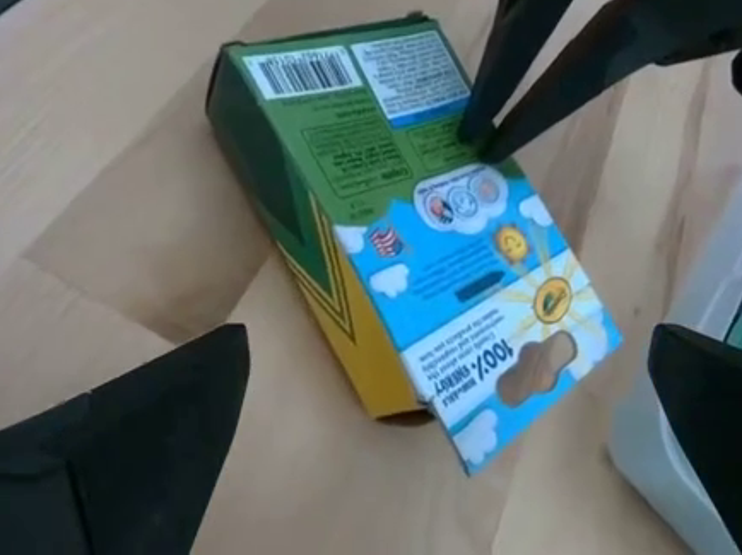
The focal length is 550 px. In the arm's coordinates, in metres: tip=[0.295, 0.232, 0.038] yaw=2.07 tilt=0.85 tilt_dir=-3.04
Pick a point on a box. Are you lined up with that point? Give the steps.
Box: at (467, 325)
Spot straight below the gripper: (402, 365)
Error right in the image ≈ 0.017 m
Error up in the image ≈ 0.011 m
Image right, in the arm's axes = (cos(yaw), sin(yaw)) = (cos(2.07), sin(2.07)) = (-0.479, 0.878)
Image up, in the arm's axes = (-sin(yaw), cos(yaw)) = (-0.878, -0.479)
Move = error right · image right + error up · image up = 0.017 · (-0.479, 0.878) + 0.011 · (-0.878, -0.479) = (-0.018, 0.010) m
Goal = tip + move = (0.295, 0.232) + (-0.018, 0.010) = (0.277, 0.242) m
Length of the move = √((-0.018)² + 0.010²) = 0.021 m
Lined up (within 0.02 m)? 0.021 ≥ 0.02, so no
